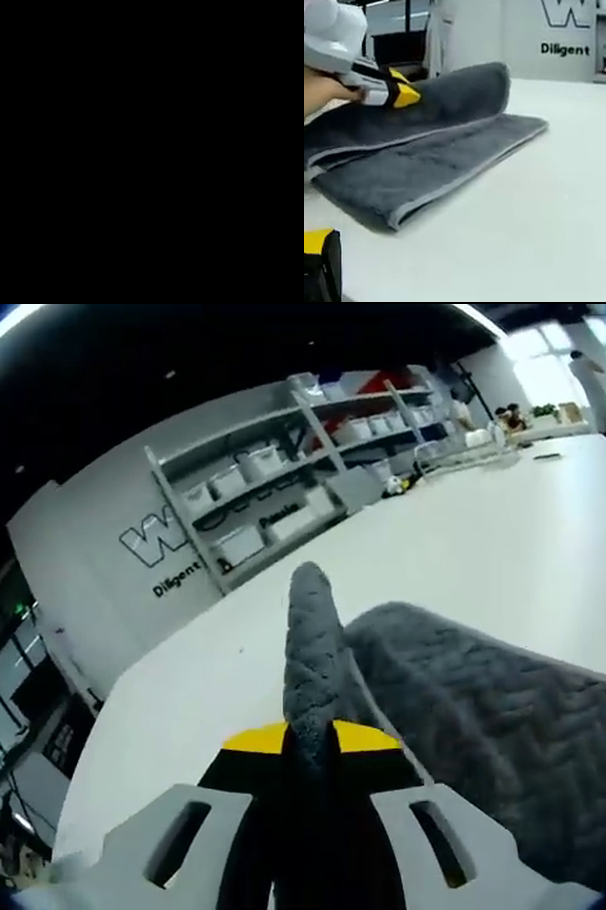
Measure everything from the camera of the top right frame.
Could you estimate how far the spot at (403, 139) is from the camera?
0.362 m

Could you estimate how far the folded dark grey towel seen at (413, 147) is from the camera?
0.341 m

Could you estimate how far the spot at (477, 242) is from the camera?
0.190 m

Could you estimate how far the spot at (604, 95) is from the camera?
0.761 m

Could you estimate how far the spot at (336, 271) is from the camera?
0.104 m

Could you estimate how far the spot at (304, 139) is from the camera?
0.294 m

